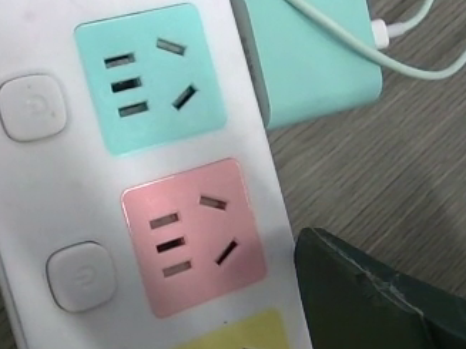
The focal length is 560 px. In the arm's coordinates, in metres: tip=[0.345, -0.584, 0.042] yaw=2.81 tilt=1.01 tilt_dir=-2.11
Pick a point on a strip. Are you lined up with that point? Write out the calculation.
Strip: at (128, 111)
Spot straight below the gripper: (144, 239)
Offset right in the image ≈ -0.009 m
Offset up in the image ≈ 0.031 m
Image right, in the arm's axes = (cos(yaw), sin(yaw)) = (cos(2.81), sin(2.81)) = (-0.946, 0.326)
Image up, in the arm's axes = (-sin(yaw), cos(yaw)) = (-0.326, -0.946)
Move = offset right · image right + offset up · image up = -0.009 · (-0.946, 0.326) + 0.031 · (-0.326, -0.946) = (-0.002, -0.032) m
New position = tip + move = (0.345, -0.584) + (-0.002, -0.032) = (0.343, -0.616) m
Length of the move = √((-0.002)² + (-0.032)²) = 0.032 m
Lined up (within 0.02 m)? 0.032 ≥ 0.02, so no
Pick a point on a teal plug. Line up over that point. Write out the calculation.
Teal plug: at (312, 46)
Spot straight below the gripper: (144, 239)
Offset right in the image ≈ 0.045 m
Offset up in the image ≈ 0.054 m
Image right, in the arm's axes = (cos(yaw), sin(yaw)) = (cos(2.81), sin(2.81)) = (-0.946, 0.326)
Image up, in the arm's axes = (-sin(yaw), cos(yaw)) = (-0.326, -0.946)
Move = offset right · image right + offset up · image up = 0.045 · (-0.946, 0.326) + 0.054 · (-0.326, -0.946) = (-0.060, -0.036) m
New position = tip + move = (0.345, -0.584) + (-0.060, -0.036) = (0.285, -0.620) m
Length of the move = √((-0.060)² + (-0.036)²) = 0.070 m
Already lined up (within 0.02 m)? 0.070 ≥ 0.02, so no
